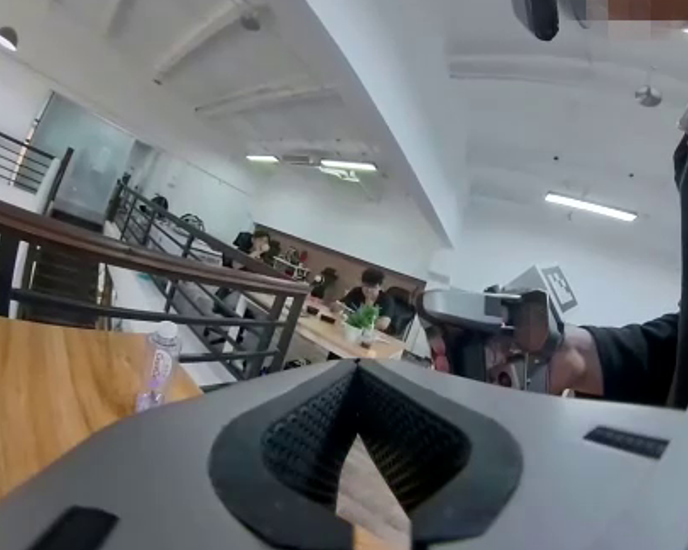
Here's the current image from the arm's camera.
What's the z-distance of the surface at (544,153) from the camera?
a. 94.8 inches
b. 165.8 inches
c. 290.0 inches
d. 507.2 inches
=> a. 94.8 inches
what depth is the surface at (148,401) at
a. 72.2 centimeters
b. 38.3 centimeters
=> b. 38.3 centimeters
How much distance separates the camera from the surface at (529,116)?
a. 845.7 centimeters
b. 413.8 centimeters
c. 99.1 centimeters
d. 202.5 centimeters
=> d. 202.5 centimeters
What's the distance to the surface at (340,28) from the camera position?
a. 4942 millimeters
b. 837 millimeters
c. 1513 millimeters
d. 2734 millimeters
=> b. 837 millimeters
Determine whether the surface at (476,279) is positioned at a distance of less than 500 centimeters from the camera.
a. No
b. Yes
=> b. Yes
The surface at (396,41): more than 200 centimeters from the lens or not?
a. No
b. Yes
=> a. No
